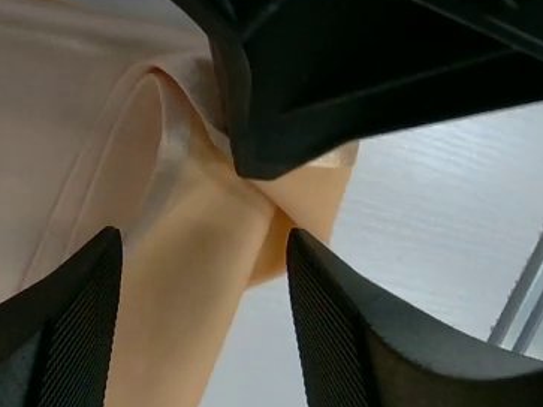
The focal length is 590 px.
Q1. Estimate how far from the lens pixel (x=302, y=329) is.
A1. I'd estimate 5.3 inches.

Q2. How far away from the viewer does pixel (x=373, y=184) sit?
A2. That's 8.5 inches.

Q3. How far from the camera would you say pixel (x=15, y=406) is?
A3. Pixel (x=15, y=406) sits about 2.7 inches away.

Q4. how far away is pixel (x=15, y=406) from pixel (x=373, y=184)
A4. Just about 6.5 inches.

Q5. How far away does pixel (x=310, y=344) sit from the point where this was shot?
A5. 4.9 inches or so.

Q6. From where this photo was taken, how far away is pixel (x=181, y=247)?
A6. It's 6.7 inches away.

